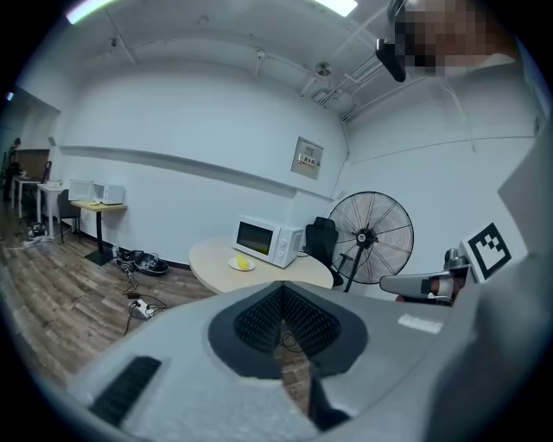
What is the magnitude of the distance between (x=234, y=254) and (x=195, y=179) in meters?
1.282

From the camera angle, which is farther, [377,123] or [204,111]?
[377,123]

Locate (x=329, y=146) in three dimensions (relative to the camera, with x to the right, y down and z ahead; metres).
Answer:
(0.834, -1.193, 1.891)

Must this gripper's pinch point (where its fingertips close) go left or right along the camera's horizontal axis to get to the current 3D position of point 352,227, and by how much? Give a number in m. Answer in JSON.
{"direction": "right", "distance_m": 0.652}

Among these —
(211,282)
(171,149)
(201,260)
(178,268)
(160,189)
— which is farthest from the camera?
(178,268)

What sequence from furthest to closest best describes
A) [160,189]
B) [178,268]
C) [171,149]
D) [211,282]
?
[178,268] > [160,189] > [171,149] > [211,282]

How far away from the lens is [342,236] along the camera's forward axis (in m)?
1.150

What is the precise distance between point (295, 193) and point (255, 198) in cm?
59.4

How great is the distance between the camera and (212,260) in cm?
67.1

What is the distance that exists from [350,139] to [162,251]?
348.6 centimetres

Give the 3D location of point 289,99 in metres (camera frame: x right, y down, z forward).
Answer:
(0.175, -1.855, 1.596)

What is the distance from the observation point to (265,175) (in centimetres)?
164.2

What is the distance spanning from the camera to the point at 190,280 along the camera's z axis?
1.385m

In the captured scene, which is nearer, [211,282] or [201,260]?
[211,282]

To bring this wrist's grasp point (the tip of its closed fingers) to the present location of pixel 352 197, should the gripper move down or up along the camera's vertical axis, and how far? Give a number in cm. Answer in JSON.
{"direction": "up", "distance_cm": 24.9}

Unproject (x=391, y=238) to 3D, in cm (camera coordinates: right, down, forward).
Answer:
(87.3, 15.2, 81.4)

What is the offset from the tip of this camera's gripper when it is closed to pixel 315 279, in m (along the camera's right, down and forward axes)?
(0.217, 0.313, 0.622)

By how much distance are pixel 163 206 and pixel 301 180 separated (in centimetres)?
193.1

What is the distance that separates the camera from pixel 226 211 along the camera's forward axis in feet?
5.521

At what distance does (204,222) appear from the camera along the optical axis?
63.12 inches

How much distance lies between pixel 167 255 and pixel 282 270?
1.742 m

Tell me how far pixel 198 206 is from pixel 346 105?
110.41 inches

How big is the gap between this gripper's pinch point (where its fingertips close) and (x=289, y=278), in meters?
0.643

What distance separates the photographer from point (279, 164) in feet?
5.515

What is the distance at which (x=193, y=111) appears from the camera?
123.2 centimetres

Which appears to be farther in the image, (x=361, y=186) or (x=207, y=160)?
(x=361, y=186)

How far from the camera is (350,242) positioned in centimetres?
109.1
